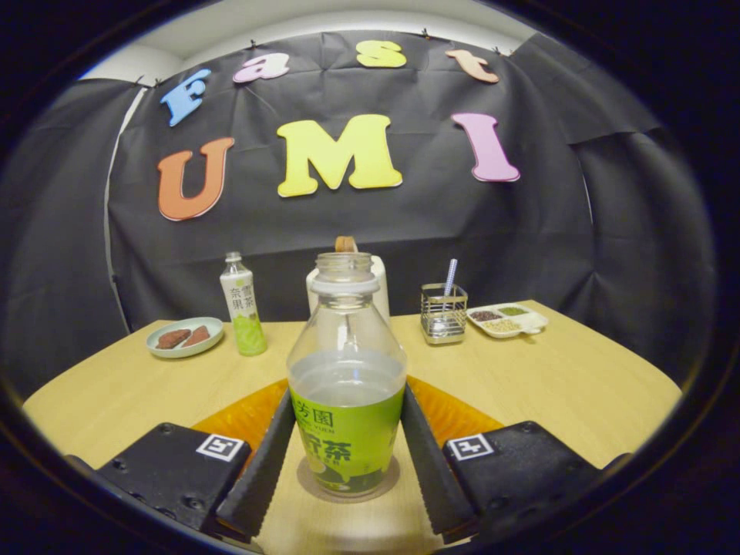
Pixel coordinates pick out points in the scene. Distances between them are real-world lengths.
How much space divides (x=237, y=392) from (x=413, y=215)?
599 mm

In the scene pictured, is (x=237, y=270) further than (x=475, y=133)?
No

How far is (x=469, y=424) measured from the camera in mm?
86

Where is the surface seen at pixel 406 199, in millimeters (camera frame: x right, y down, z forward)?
(99, -236, 622)

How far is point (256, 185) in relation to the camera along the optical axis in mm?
584

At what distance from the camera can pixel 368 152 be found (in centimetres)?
59.9

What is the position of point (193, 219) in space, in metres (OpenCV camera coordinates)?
(-0.512, -0.202, 0.575)

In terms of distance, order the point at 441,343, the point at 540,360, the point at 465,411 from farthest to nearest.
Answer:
the point at 441,343
the point at 540,360
the point at 465,411

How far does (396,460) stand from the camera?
169mm

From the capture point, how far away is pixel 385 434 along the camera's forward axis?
109mm

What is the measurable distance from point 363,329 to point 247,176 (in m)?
0.669

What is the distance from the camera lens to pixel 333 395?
100 millimetres

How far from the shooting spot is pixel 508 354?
0.368 meters

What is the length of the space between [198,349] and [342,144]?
0.675m

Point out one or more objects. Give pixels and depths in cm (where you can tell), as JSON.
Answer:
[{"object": "round coaster", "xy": [313, 484]}, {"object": "white divided tray", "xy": [508, 318], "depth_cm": 47.8}, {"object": "pale plate", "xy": [184, 337], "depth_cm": 44.8}, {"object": "white cup", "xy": [381, 294]}, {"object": "bottle", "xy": [347, 385], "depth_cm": 10.3}, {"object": "wire holder", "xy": [442, 312]}]

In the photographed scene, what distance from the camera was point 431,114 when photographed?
0.586 meters

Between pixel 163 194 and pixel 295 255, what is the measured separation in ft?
1.771

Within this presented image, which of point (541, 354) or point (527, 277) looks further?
point (527, 277)
